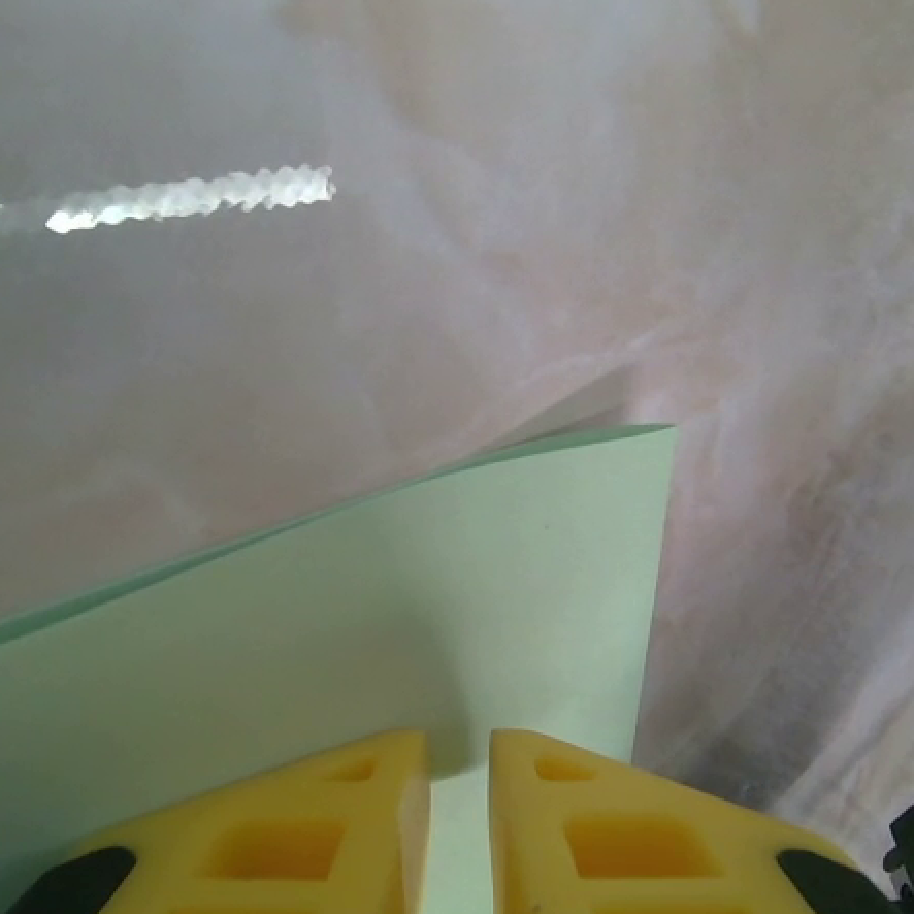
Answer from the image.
The gripper needs to line up with the paper near (471, 601); what side-to-side move does that take?
2 millimeters right.
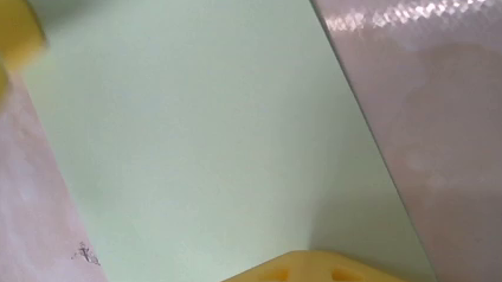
The gripper needs to line up with the pale green sheet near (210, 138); what side-to-side move does that take?
Options: 22 millimeters right | 22 millimeters left
22 millimeters left
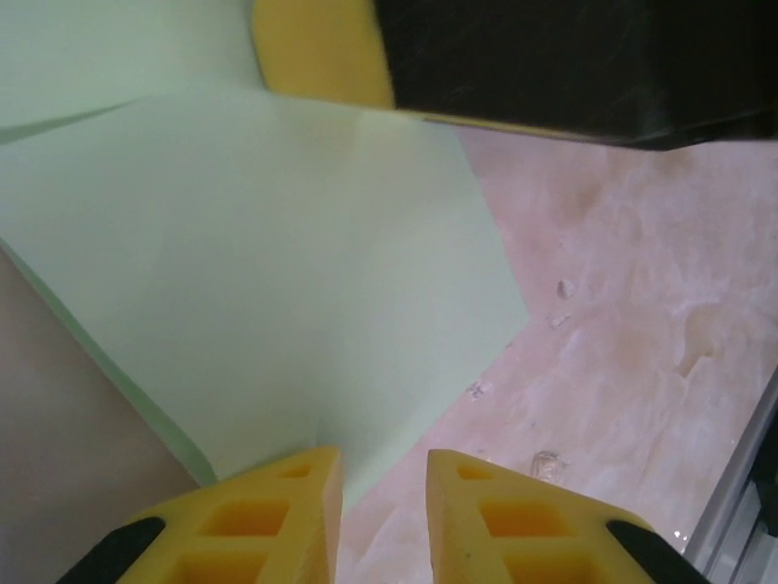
The gripper needs to line up with the paper near (285, 267); what side-to-side move does that take?
Options: 20 millimeters right | 20 millimeters left
20 millimeters left
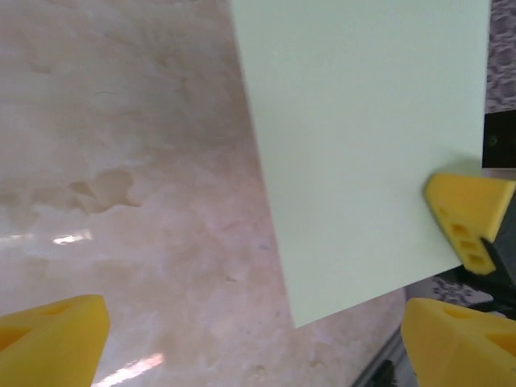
The gripper needs to line up with the pale mint-green paper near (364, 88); what side-to-side move does that take?
Options: 50 millimeters right | 50 millimeters left
50 millimeters right
